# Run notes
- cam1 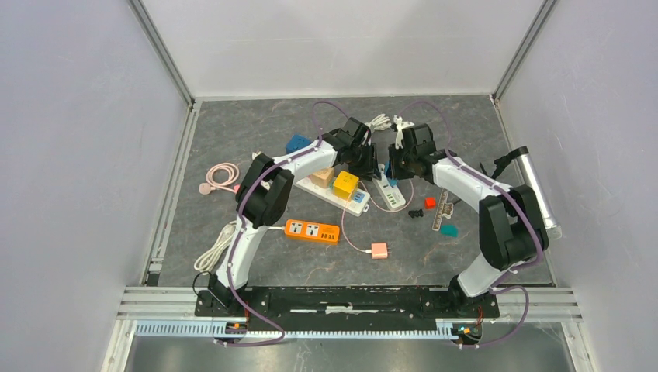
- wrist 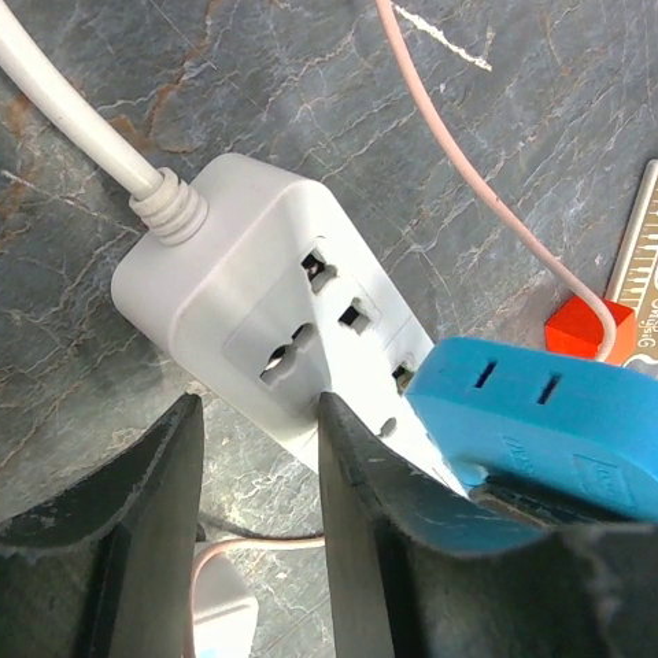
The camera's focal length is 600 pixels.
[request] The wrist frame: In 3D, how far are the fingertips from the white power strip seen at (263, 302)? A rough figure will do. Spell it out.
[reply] Three centimetres.
